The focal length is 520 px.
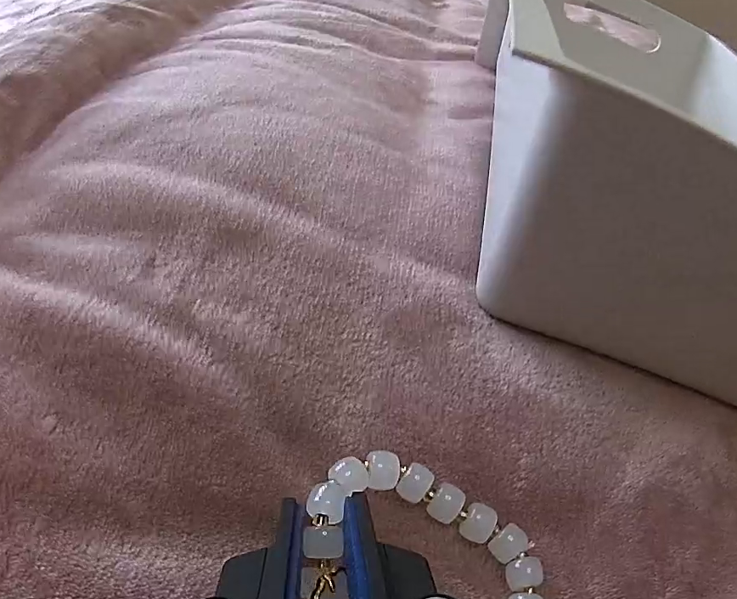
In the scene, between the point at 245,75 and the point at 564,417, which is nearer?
the point at 564,417

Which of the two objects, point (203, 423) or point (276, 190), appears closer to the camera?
point (203, 423)

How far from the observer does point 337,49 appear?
1.085ft

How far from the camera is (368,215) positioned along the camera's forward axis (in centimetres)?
20.8

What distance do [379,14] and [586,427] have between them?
0.408 metres

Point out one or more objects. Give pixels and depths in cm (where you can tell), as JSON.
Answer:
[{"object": "pink blanket", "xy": [54, 307], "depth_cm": 14.2}, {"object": "white bin", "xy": [649, 239], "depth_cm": 14.4}, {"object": "bead bracelet", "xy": [445, 506]}]

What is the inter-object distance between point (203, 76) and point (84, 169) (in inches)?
3.92

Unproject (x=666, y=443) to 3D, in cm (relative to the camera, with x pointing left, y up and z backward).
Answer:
(-10.7, -4.6, -15.9)

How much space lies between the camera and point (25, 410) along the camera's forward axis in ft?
0.390

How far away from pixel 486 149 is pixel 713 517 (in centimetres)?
20.9

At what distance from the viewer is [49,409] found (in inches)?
4.77

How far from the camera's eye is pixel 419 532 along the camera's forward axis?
127 mm

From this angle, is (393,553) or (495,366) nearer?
(393,553)

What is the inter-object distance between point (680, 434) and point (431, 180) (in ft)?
0.498

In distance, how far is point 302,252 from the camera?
183 mm

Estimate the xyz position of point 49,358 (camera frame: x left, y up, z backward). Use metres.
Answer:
(0.093, -0.015, -0.131)

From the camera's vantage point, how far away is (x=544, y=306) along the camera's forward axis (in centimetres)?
17.6

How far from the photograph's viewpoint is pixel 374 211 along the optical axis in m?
0.210
